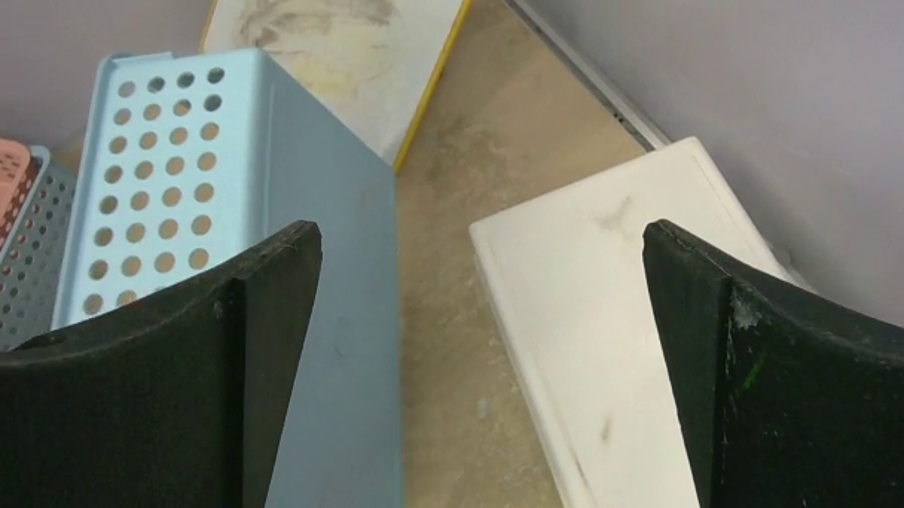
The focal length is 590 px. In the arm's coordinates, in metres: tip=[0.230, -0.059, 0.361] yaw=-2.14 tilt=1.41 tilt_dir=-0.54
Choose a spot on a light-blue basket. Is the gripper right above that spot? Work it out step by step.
Light-blue basket: pixel (213, 152)
Spot straight below the gripper: (551, 393)
Error right in the picture ≈ -0.131 m
Error up in the picture ≈ 0.075 m
Picture right, in the arm's axes = (cos(yaw), sin(yaw)) = (cos(-2.14), sin(-2.14)) = (-0.539, -0.842)
Picture up, in the arm's axes = (-sin(yaw), cos(yaw)) = (0.842, -0.539)
Move = error right × picture right + error up × picture up = -0.131 × (-0.539, -0.842) + 0.075 × (0.842, -0.539) = (0.134, 0.070) m
Goal = tip + move = (0.230, -0.059) + (0.134, 0.070) = (0.364, 0.011) m
Length of the move = √(0.134² + 0.070²) = 0.151 m
Lined up (within 0.02 m)? 0.151 ≥ 0.02, so no
